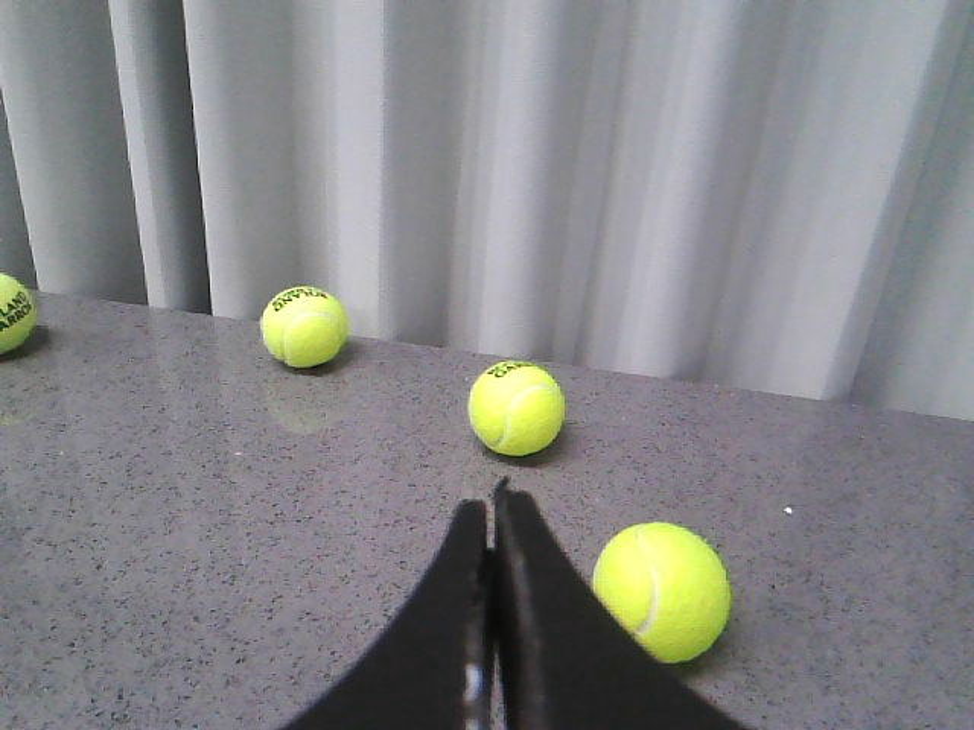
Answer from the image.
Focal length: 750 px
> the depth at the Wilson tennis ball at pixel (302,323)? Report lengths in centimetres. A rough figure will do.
Depth: 59 cm.
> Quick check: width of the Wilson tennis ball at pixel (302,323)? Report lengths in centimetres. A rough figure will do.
Around 7 cm across.
